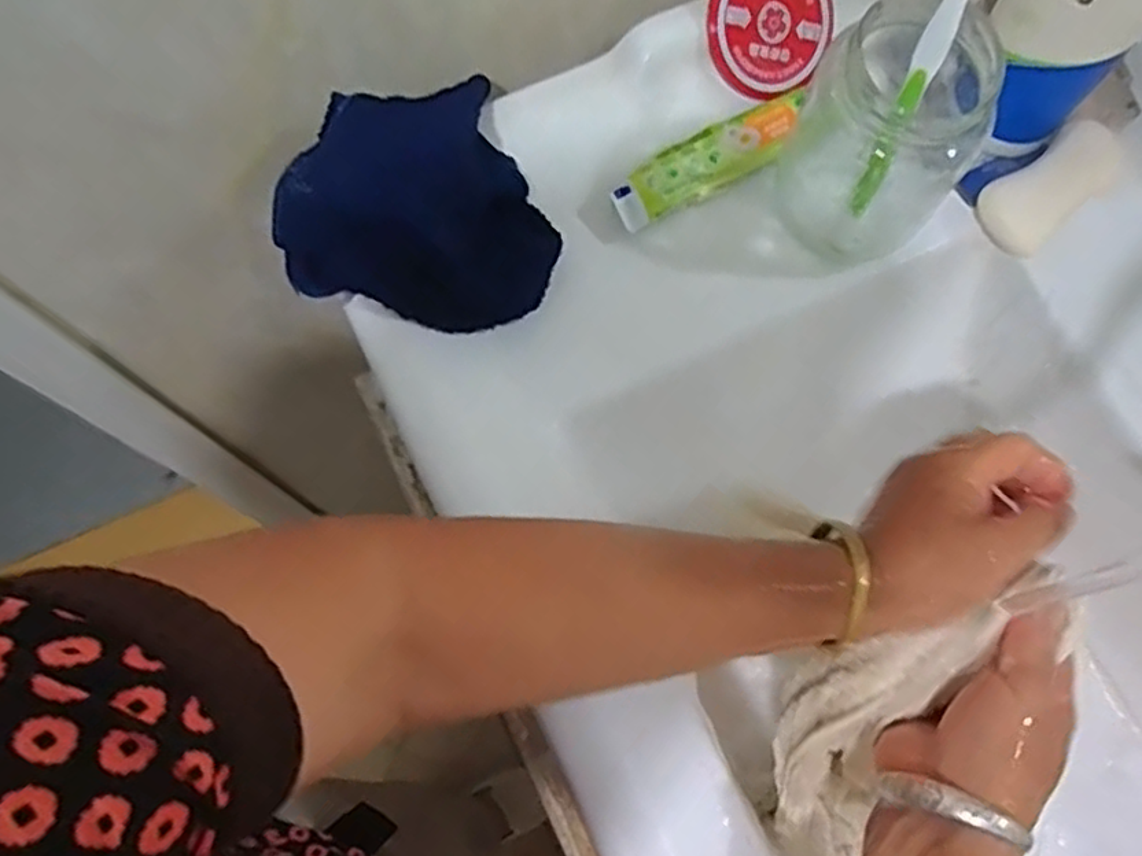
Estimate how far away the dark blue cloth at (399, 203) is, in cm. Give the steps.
Edge pixels: (271, 232), (560, 234)
True size ≈ 14.1 cm
Apparent size = √((560 − 271)² + (234 − 232)²) = 289 px
Focal length ≈ 800 px
Distance from the camera = focal length × true size / apparent size = 800 × 14.1 / 289 = 39.0 cm
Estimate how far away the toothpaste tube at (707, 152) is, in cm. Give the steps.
Edge pixels: (612, 200), (804, 99)
True size ≈ 11.5 cm
Apparent size = √((804 − 612)² + (200 − 99)²) = 217 px
Distance from the camera = focal length × true size / apparent size = 800 × 11.5 / 217 = 42.4 cm
